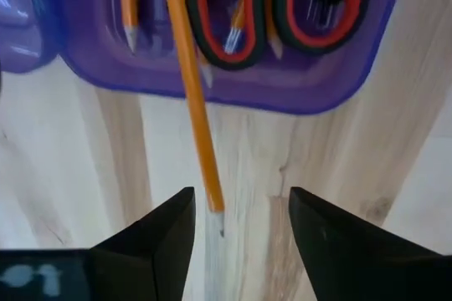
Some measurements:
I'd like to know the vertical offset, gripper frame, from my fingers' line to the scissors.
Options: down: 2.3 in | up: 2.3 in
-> up: 2.3 in
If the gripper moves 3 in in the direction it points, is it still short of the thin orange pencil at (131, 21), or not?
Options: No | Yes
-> No
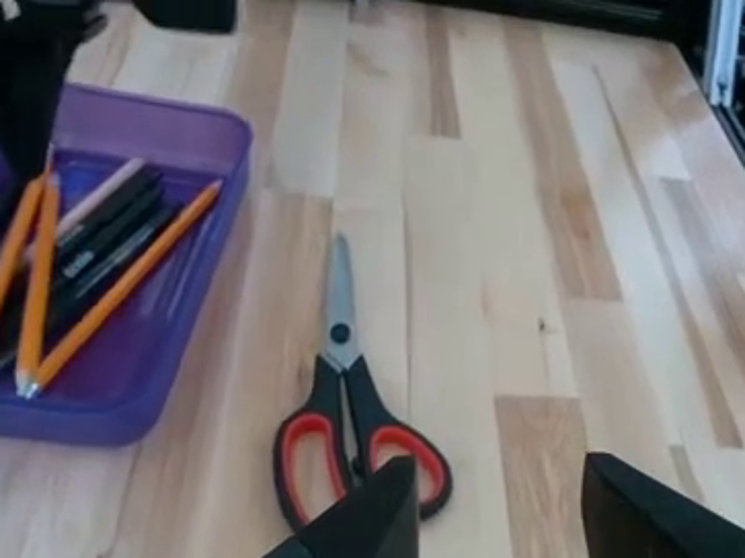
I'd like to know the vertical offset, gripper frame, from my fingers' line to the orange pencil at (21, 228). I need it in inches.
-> Up: 0.3 in
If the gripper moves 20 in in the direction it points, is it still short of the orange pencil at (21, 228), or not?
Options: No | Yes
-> No
